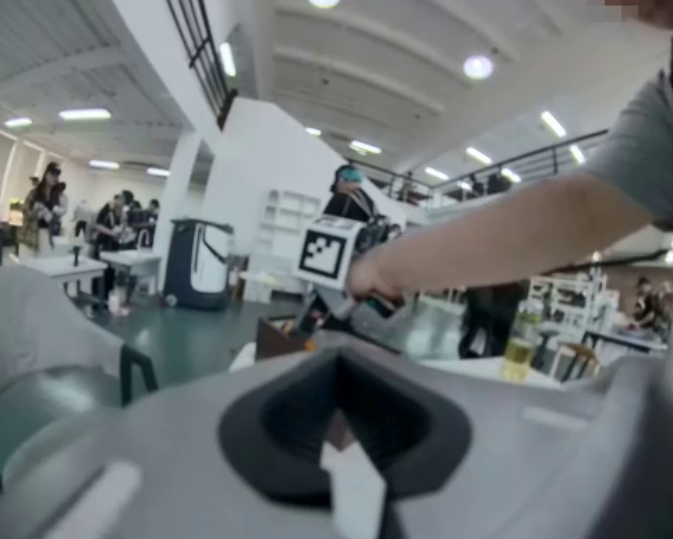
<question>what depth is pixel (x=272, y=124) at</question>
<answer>327cm.</answer>
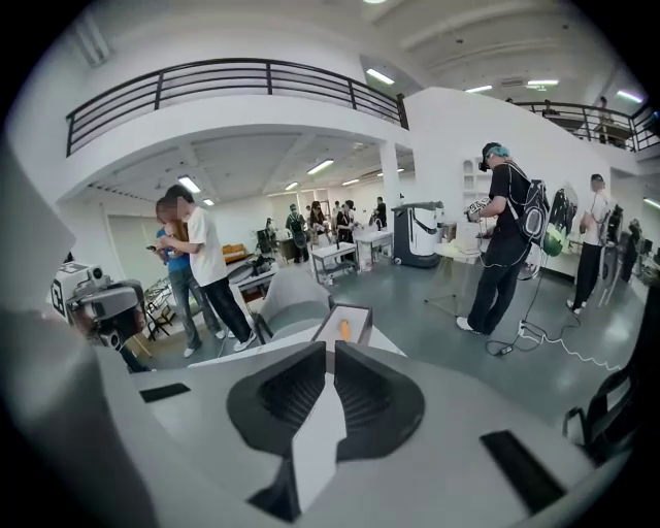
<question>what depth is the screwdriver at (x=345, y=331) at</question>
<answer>48cm.</answer>
